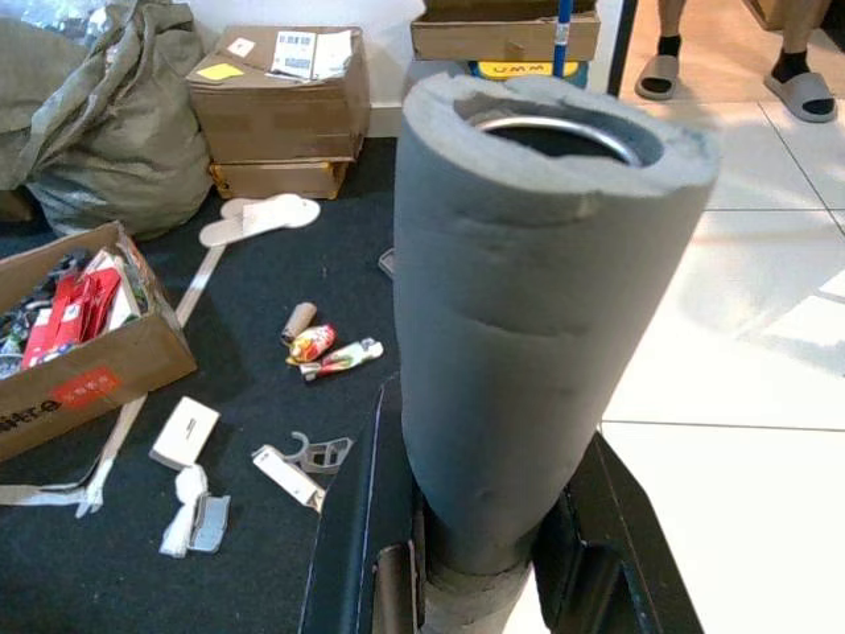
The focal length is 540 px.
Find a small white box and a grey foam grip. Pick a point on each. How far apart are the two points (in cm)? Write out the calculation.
Small white box: at (182, 436), depth ≈ 90.8 cm
Grey foam grip: at (538, 258), depth ≈ 5.4 cm
Difference in the image plane ≈ 46.5 cm
Depth difference = 90.8 - 5.4 = 85.4 cm
Total distance = sqrt(difference in the image plane^2 + depth difference^2) = sqrt(46.5^2 + 85.4^2) = 97.2 cm
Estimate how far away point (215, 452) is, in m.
0.94
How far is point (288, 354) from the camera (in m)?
1.06
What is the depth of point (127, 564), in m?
0.83
